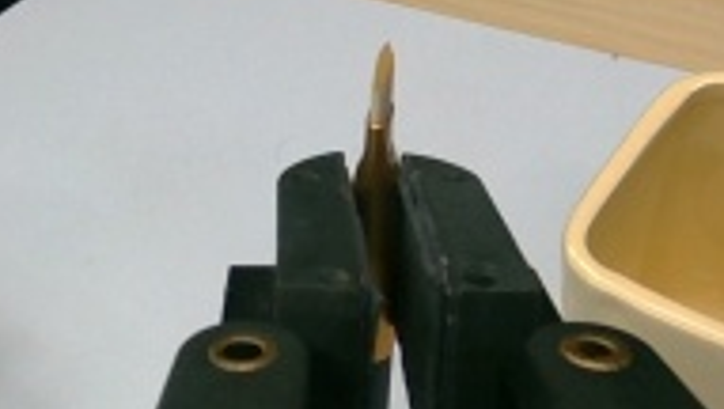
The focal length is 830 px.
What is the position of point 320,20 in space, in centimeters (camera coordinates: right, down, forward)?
(-2.5, -10.9, 48.5)

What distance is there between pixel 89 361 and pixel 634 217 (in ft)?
0.747

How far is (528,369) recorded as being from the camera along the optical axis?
0.236ft

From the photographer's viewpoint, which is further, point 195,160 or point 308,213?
point 195,160

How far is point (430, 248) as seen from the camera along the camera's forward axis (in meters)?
0.086

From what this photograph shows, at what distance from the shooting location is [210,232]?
0.381 metres

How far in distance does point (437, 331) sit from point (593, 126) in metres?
0.321

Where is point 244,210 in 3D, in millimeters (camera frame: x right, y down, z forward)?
(-56, 2, 387)

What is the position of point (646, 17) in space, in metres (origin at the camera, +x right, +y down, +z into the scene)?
(0.156, -0.104, 0.464)

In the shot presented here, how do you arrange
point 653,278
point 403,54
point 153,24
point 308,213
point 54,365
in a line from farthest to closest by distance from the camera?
1. point 153,24
2. point 403,54
3. point 54,365
4. point 653,278
5. point 308,213

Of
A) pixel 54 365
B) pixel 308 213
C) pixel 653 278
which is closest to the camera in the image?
pixel 308 213

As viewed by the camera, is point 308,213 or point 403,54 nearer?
point 308,213

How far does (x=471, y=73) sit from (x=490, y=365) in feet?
1.178

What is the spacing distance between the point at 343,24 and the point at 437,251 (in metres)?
0.410

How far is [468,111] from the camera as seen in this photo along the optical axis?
40.5 cm

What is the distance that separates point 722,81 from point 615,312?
0.078 meters

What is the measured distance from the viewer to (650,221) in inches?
9.72

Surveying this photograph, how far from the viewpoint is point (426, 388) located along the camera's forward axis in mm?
83

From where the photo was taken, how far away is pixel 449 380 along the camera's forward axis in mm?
79

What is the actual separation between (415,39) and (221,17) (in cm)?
13.1

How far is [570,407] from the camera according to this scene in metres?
0.065

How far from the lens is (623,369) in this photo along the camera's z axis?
0.229ft

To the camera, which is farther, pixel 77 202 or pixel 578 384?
pixel 77 202
